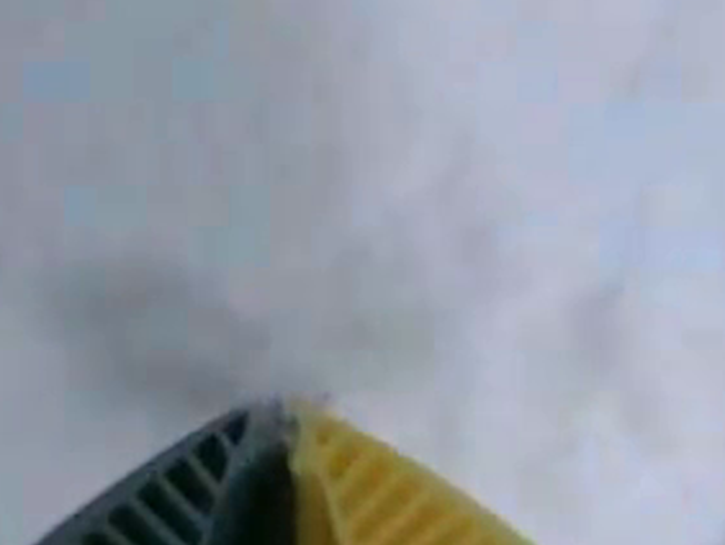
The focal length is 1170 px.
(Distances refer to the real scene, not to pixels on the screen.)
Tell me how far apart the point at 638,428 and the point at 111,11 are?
7.9 cm

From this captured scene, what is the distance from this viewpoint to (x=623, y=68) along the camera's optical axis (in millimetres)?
129

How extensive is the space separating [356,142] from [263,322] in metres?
0.024

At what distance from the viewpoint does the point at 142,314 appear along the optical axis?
0.133m

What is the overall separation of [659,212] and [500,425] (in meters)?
0.031

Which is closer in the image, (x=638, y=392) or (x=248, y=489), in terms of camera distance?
(x=248, y=489)

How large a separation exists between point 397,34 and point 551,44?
0.017 m

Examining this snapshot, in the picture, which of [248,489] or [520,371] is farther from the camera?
[520,371]

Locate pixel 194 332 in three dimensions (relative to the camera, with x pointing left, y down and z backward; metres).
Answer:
(0.019, 0.007, -0.135)

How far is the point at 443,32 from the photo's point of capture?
0.124 m

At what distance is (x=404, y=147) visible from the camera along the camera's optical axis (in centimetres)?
12.8

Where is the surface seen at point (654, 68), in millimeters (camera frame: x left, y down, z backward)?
(-32, -23, -129)

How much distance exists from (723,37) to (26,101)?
0.251 feet

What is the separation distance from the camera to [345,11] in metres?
0.122

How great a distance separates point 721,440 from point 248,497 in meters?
0.063

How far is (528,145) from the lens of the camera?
13.0 cm

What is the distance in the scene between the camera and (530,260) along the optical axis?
0.135 m

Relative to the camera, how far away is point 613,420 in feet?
0.468

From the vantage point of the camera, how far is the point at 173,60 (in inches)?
4.91

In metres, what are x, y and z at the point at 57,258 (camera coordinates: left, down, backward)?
(0.034, -0.002, -0.130)
